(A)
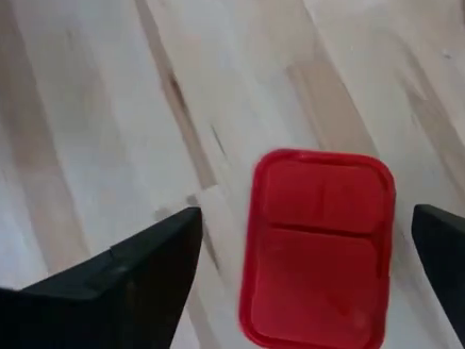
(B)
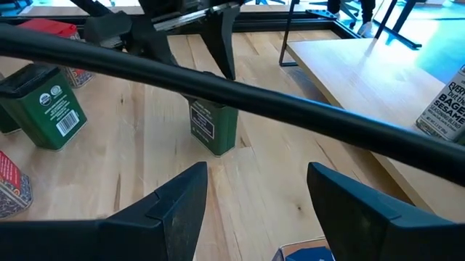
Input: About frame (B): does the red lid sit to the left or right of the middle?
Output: left
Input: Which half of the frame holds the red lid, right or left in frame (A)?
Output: right
